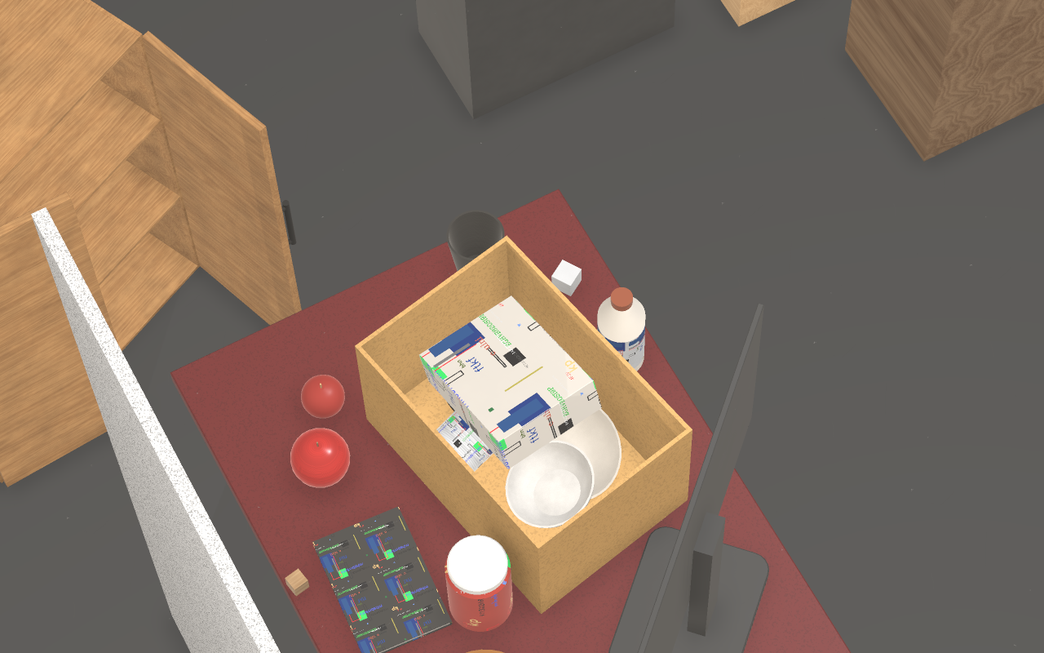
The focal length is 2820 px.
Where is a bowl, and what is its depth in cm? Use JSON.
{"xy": [550, 485], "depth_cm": 376.6}
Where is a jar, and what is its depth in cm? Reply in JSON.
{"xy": [479, 584], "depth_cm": 365.4}
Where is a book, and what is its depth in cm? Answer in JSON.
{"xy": [382, 583], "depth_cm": 379.7}
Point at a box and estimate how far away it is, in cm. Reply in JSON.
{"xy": [510, 381], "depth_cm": 370.7}
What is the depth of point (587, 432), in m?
3.859
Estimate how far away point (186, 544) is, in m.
3.560
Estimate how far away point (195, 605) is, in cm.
394.6
